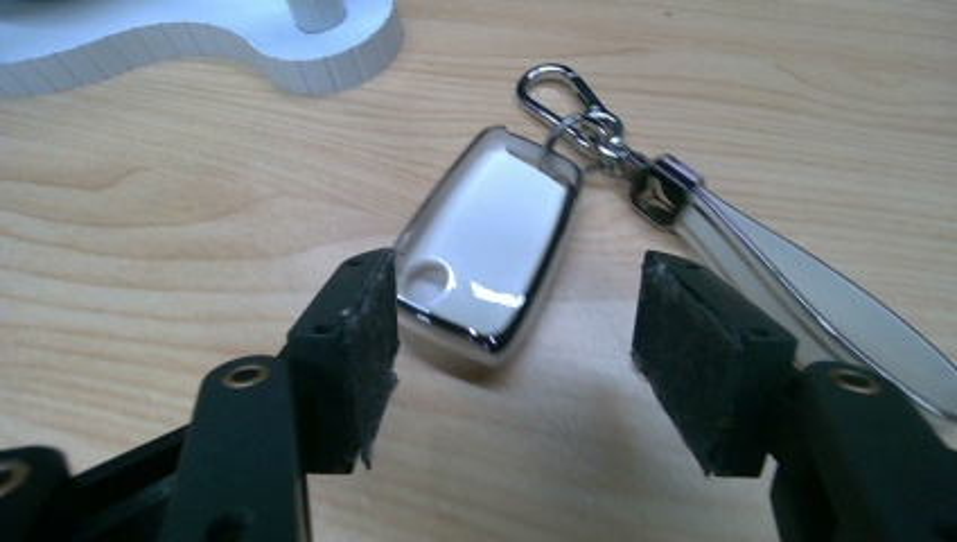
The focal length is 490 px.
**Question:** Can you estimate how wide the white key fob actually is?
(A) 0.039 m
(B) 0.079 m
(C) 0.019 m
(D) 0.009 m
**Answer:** (A)

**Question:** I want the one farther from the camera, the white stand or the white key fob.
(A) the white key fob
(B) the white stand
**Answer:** (B)

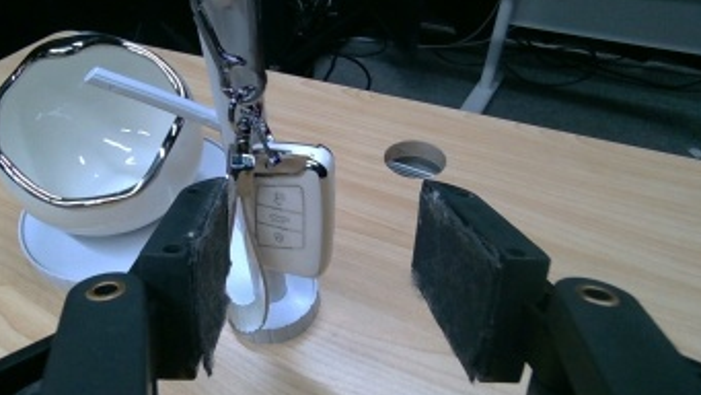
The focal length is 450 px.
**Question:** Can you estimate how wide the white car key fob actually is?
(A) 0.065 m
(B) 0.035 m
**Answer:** (B)

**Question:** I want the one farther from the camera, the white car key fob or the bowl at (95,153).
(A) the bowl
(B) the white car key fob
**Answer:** (A)

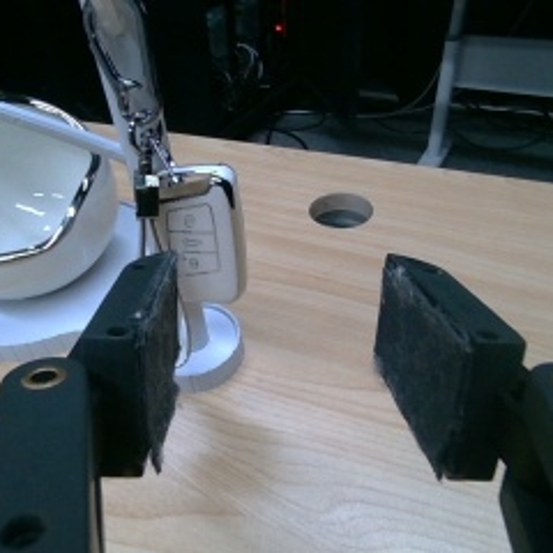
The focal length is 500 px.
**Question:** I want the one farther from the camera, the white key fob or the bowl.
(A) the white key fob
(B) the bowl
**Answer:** (B)

